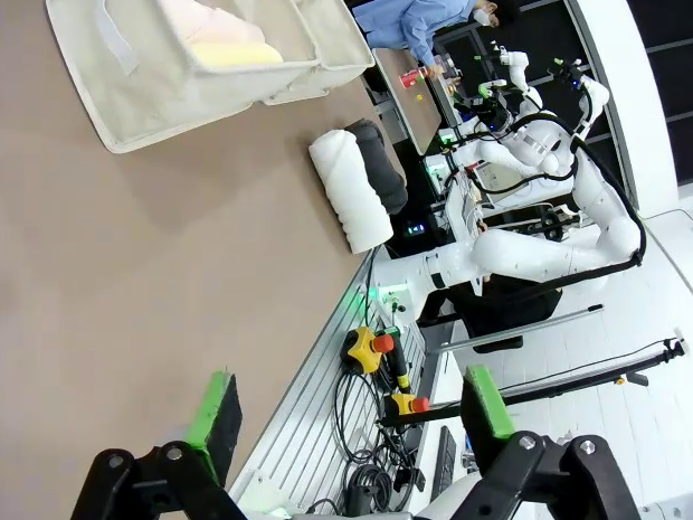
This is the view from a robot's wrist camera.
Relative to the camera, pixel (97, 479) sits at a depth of 8 cm.
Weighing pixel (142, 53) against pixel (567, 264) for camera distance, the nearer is pixel (142, 53).
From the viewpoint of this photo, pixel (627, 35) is 291 cm away.
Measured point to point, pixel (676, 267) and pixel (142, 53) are 416 cm apart.
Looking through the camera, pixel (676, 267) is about 288 cm away.
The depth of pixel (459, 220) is 232 cm.
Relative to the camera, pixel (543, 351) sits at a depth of 313 cm.
